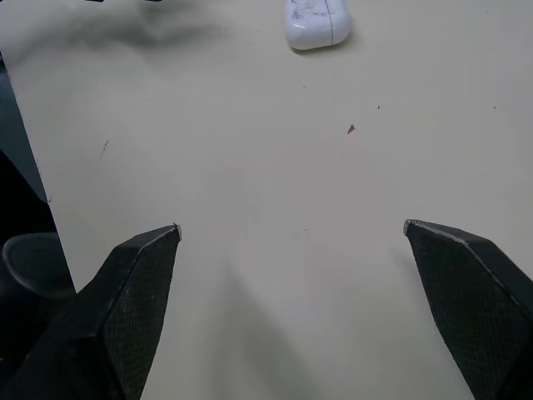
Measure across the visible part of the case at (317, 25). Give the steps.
Physical span ≈ 4.5 cm
Endpoints: (286, 25), (352, 25)
Apparent span = 352 − 286 = 66 px
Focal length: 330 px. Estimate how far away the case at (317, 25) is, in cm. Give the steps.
Distance from the camera = focal length × physical span / apparent span = 330 × 4.5 / 66 = 22.5 cm
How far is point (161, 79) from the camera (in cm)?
25.1
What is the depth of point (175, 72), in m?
0.254
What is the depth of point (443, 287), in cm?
8.2
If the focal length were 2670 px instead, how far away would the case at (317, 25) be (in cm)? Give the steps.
Distance from the camera = focal length × physical span / apparent span = 2670 × 4.5 / 66 = 182.0 cm
